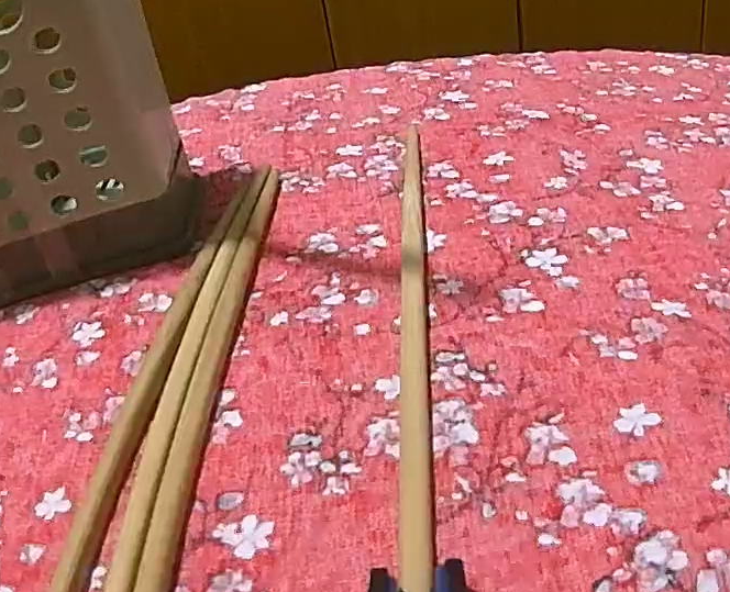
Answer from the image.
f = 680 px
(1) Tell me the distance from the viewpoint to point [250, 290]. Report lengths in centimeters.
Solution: The camera sees point [250, 290] at a depth of 21.0 centimeters.
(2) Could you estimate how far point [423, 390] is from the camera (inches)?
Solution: The estimated depth of point [423, 390] from the camera is 6.4 inches.
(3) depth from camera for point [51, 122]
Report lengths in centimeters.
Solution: The camera sees point [51, 122] at a depth of 19.7 centimeters.
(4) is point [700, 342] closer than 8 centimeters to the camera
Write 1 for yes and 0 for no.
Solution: 0
